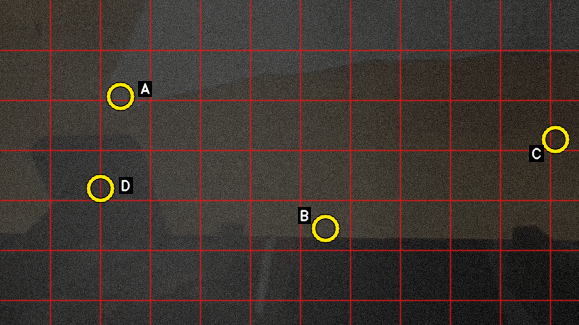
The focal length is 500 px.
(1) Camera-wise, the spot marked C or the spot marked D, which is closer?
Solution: the spot marked C
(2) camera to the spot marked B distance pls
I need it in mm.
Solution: approx. 311mm
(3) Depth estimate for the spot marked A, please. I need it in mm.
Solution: approx. 280mm
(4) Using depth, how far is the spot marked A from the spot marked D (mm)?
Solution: approx. 63mm
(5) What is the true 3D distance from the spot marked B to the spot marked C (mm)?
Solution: approx. 137mm
